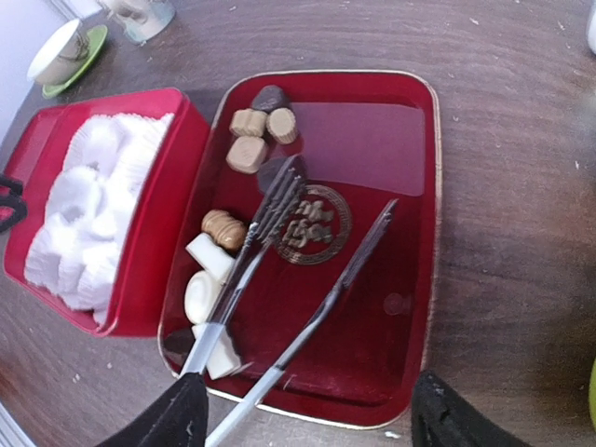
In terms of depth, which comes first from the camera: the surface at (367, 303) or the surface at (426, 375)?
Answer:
the surface at (426, 375)
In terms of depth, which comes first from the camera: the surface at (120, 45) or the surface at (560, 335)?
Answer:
the surface at (560, 335)
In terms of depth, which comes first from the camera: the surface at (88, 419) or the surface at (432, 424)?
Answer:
the surface at (432, 424)
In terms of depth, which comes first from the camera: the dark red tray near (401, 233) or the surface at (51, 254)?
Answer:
the dark red tray near (401, 233)
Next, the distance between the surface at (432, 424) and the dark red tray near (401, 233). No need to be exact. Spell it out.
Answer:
five inches
